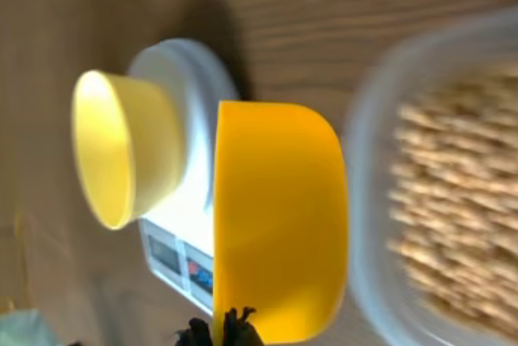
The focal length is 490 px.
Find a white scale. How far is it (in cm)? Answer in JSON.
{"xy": [175, 64], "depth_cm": 34.4}
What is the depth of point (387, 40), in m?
0.242
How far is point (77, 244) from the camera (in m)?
0.748
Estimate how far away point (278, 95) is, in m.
0.317
